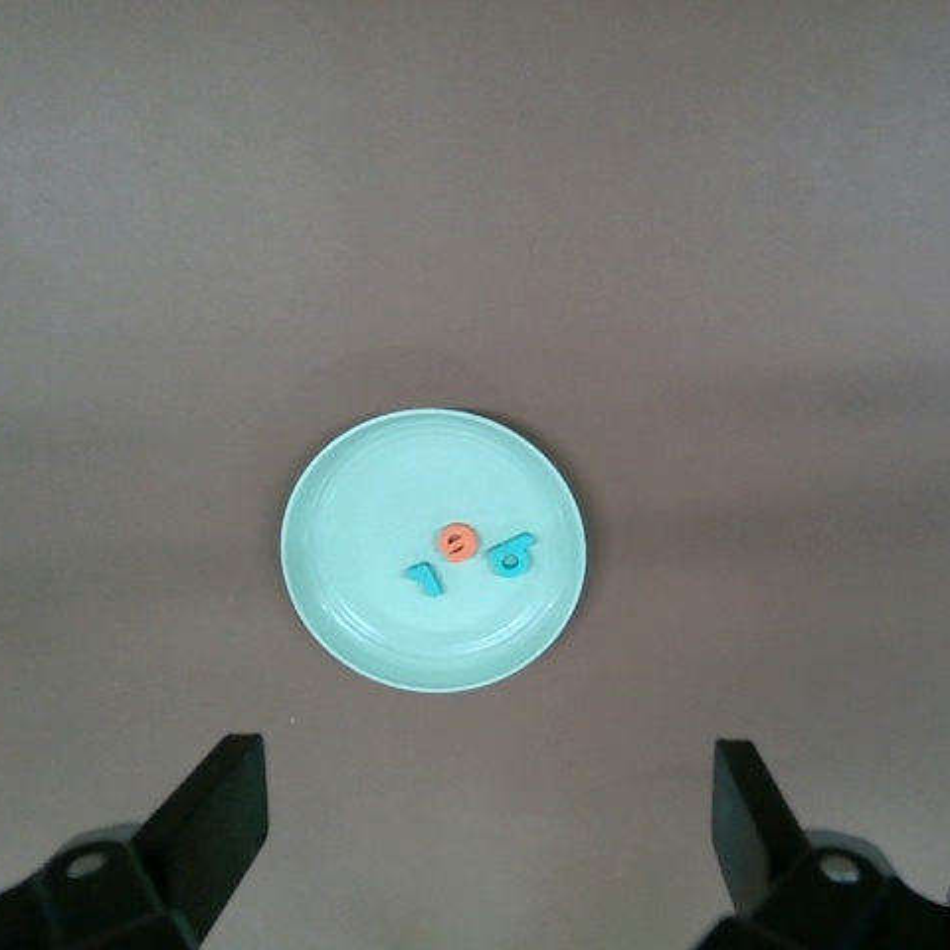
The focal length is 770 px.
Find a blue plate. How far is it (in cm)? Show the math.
Pixel: (434, 539)
Edges: (282, 551), (584, 551)
Apparent size = 584 − 282 = 302 px
Actual size ≈ 19.8 cm
Distance from the camera = focal length × actual size ÷ apparent size = 770 × 19.8 ÷ 302 = 50.5 cm
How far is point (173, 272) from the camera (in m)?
0.473
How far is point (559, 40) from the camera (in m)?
0.444
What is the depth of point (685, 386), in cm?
50.3
